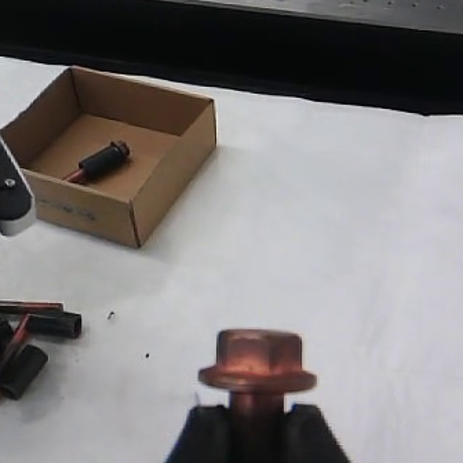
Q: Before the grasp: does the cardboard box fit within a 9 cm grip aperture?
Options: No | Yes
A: No
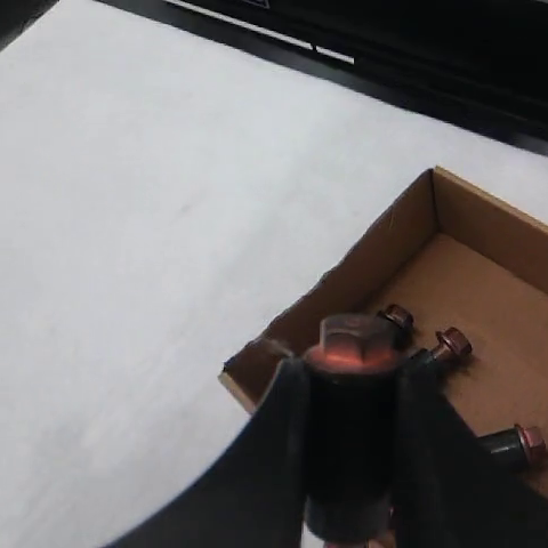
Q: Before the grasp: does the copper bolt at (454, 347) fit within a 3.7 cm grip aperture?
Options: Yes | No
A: Yes
